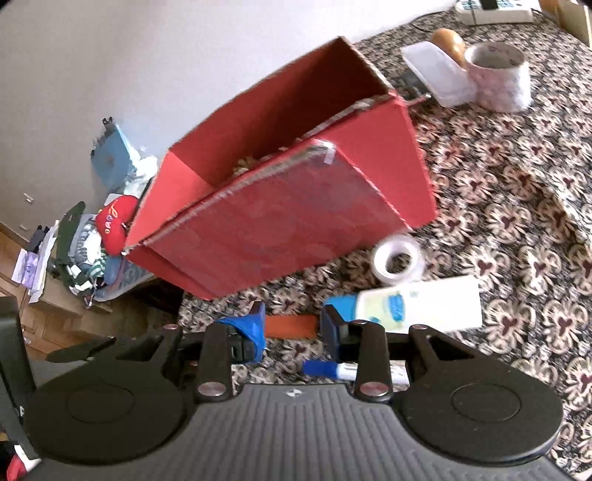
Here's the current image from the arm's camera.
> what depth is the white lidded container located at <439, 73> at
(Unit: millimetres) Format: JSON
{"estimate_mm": 252}
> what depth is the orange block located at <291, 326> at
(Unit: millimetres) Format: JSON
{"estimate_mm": 237}
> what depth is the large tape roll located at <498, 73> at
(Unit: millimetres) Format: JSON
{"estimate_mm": 183}
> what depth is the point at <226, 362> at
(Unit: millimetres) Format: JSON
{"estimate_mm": 66}
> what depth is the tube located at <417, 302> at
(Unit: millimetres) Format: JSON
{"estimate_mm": 176}
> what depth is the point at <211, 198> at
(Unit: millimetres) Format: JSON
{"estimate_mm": 187}
